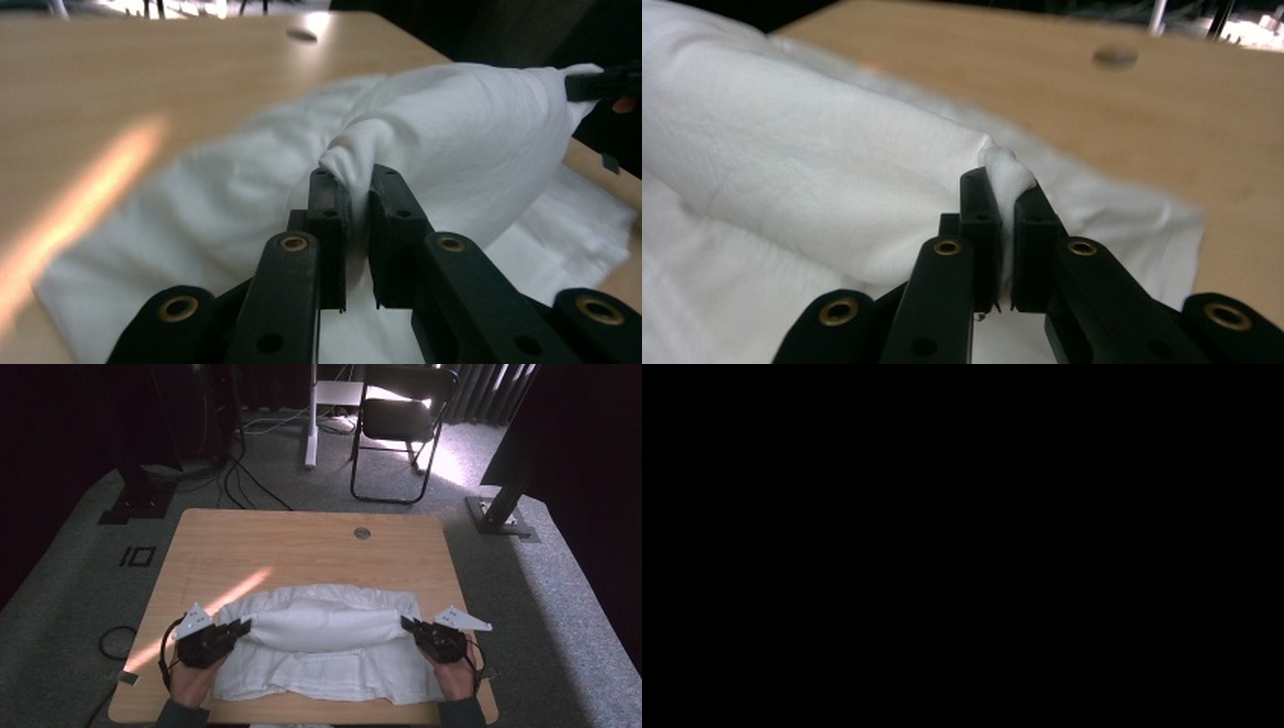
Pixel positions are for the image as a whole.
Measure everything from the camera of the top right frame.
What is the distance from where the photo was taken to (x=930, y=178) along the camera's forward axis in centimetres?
12.7

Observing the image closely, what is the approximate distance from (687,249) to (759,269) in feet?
0.218

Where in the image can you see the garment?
(792, 137)

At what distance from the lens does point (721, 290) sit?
0.210m

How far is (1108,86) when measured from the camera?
34.1cm

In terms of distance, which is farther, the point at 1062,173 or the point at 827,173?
the point at 1062,173

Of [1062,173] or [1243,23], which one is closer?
[1062,173]

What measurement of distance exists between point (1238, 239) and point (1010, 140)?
176 mm

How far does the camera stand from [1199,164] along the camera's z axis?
0.828 feet

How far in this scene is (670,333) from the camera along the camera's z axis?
7.65 inches

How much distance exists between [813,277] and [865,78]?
28.0 cm

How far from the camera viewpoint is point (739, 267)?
0.725 feet

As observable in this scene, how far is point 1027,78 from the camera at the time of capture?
37.0cm

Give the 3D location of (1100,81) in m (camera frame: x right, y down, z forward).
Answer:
(0.147, -0.107, 0.350)

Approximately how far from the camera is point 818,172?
0.142 metres

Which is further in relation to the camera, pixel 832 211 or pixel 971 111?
pixel 971 111

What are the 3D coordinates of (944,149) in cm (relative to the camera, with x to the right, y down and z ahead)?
(-0.7, -1.2, 12.5)

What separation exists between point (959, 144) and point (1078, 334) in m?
0.078
